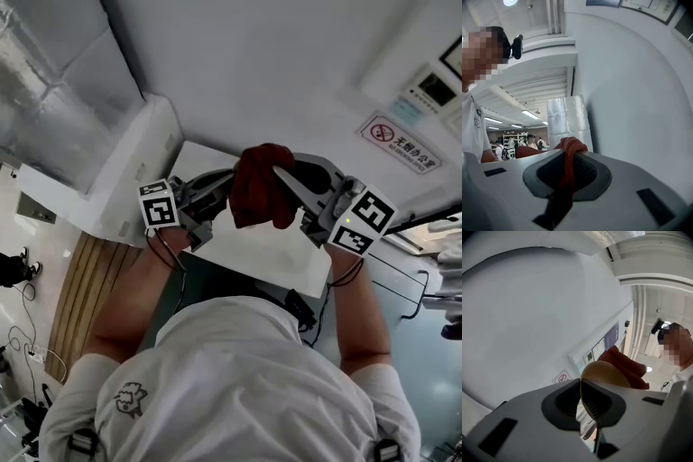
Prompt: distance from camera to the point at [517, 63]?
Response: 65.9 cm

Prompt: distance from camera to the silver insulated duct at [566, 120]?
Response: 57.7 cm

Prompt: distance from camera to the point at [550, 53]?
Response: 75.2 cm

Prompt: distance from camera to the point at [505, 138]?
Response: 431.4 cm

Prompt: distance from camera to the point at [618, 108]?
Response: 33.9 cm

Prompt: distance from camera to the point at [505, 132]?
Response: 437.3 cm

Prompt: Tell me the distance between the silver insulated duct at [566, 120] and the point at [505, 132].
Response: 764.5 cm

